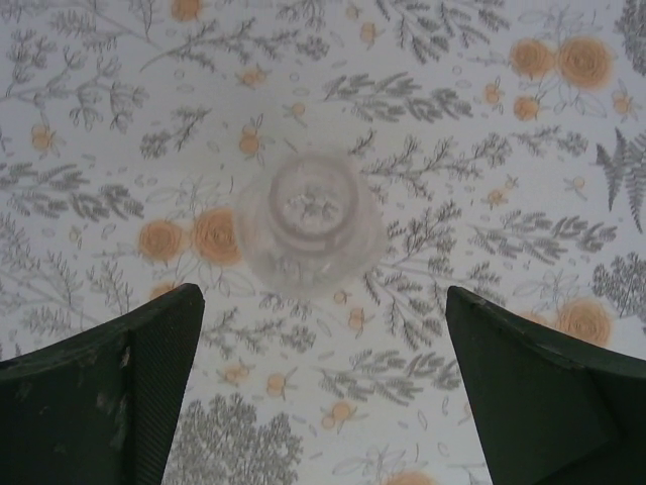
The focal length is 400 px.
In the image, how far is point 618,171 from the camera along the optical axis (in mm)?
287

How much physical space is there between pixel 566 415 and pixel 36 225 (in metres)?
0.30

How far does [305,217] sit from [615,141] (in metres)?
0.23

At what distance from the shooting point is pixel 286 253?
27.0cm

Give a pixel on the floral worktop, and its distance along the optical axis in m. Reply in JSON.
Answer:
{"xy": [525, 131], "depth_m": 0.285}

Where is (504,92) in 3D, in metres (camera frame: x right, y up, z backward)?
(0.135, 0.110, -0.286)

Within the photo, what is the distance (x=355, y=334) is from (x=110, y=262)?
0.17 m

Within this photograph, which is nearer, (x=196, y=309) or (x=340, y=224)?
(x=196, y=309)

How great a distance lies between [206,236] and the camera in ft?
0.88

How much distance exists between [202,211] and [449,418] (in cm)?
22.0

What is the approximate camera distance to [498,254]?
0.913 feet

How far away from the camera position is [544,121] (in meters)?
0.29

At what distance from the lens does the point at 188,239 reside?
10.51 inches

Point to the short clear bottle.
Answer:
(311,224)

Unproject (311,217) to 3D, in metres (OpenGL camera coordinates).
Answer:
(-0.005, 0.018, -0.272)

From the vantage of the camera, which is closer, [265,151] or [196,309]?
[196,309]

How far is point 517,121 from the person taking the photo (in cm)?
28.5

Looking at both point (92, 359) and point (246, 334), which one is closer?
point (92, 359)

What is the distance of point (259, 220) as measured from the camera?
0.27 metres
